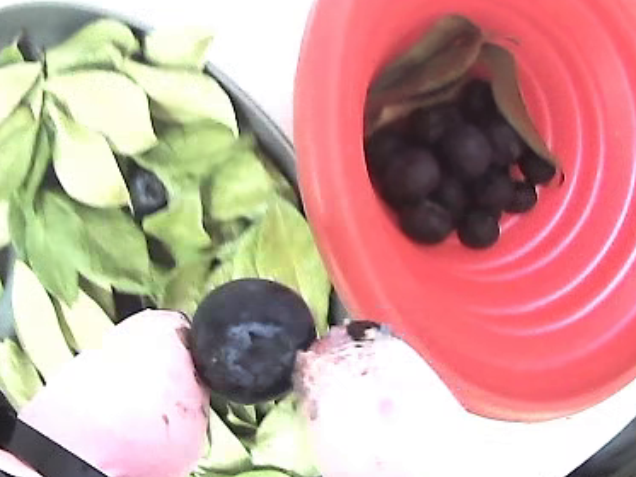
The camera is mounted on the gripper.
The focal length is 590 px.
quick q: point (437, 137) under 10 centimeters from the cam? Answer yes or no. no
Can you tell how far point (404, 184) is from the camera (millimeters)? It's roughly 177 millimeters from the lens.
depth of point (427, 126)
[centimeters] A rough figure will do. 18 centimeters or so.
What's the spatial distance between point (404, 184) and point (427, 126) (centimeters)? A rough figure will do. Around 2 centimeters, point to point.
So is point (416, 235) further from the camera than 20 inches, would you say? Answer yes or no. no
